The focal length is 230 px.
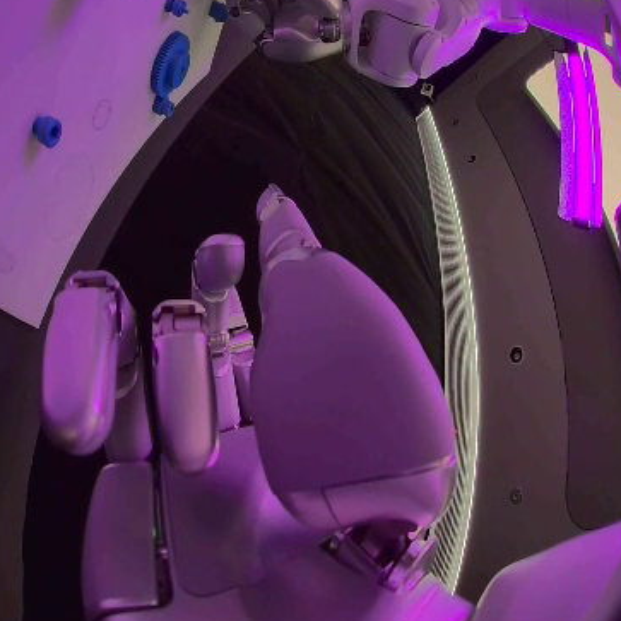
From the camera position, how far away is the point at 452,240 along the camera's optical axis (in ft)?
5.300

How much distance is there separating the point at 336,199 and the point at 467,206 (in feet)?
4.818

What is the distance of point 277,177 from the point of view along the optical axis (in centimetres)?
69.3

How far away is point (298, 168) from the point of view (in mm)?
767

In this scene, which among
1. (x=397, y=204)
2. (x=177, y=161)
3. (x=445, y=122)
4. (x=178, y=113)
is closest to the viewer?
(x=178, y=113)

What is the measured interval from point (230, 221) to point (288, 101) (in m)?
0.591

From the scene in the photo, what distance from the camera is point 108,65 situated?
8.4 cm

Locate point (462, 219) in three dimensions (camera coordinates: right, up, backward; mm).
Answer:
(1271, 564, -1631)

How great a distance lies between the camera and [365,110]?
134.3 centimetres

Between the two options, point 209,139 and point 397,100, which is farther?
point 397,100

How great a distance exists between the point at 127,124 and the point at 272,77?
90.4 cm

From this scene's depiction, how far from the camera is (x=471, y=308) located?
54.88 inches

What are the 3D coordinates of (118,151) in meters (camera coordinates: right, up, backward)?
(-0.192, 0.129, -0.157)

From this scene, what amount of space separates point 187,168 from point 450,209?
78.01 inches

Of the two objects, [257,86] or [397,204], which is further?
[397,204]

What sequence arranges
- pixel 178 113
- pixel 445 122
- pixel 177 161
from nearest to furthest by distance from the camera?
1. pixel 178 113
2. pixel 177 161
3. pixel 445 122

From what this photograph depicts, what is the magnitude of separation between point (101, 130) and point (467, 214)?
2.155m

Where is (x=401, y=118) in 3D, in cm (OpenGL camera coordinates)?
(96.9, 151.5, -193.0)

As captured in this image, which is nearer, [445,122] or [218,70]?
[218,70]

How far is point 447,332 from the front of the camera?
1419mm

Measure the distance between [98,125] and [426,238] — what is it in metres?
1.757

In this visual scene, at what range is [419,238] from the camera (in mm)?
1424

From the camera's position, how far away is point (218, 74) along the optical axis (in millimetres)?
346
